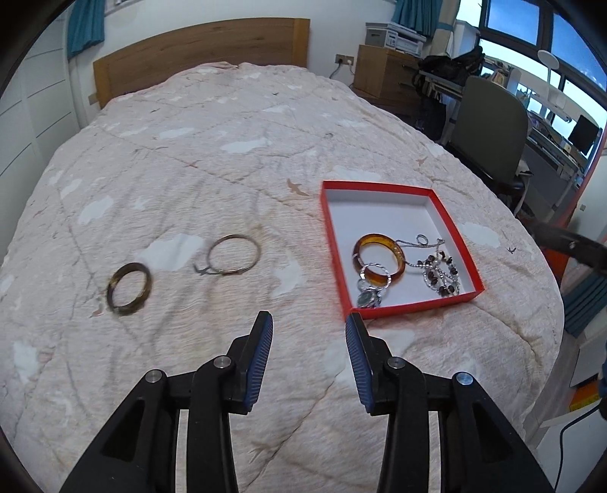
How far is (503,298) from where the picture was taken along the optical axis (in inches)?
10.59

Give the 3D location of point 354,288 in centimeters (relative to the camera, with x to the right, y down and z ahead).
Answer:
(5.6, 3.6, 27.8)

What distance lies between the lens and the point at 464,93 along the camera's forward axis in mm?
724

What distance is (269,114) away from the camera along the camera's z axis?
0.648 metres

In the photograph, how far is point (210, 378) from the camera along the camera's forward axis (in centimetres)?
6.5

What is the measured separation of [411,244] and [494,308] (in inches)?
6.65

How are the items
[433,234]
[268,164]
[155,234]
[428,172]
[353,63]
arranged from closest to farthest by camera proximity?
[155,234], [433,234], [268,164], [428,172], [353,63]

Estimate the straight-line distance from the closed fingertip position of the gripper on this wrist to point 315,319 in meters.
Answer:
0.118

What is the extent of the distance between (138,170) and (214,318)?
16.87 inches

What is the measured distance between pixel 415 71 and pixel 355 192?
5.513 ft

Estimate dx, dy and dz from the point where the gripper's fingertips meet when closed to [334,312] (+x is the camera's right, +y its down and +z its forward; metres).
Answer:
(0.029, 0.025, 0.121)

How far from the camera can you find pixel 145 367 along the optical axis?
189mm

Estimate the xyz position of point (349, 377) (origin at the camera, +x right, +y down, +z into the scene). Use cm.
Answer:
(4.1, 11.8, 20.7)

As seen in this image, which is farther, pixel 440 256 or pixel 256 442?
pixel 440 256

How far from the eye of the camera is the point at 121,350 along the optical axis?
7.47 inches

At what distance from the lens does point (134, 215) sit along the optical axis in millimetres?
315

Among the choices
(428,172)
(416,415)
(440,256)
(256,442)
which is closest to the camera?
(416,415)

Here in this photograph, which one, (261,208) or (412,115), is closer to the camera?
(261,208)

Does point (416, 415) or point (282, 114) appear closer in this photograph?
point (416, 415)

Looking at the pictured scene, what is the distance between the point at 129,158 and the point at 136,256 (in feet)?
1.275

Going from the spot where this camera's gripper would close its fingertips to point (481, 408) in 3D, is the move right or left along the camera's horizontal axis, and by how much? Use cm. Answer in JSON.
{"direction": "right", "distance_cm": 5.6}

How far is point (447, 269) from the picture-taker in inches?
12.18

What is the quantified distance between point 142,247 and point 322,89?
40.05 inches

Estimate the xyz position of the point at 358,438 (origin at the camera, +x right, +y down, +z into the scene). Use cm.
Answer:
(4.8, 17.0, 16.9)

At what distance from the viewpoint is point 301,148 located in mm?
492

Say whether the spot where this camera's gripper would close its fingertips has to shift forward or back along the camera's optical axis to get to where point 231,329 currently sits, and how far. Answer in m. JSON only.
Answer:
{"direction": "forward", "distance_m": 0.098}

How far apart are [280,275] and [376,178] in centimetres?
28.6
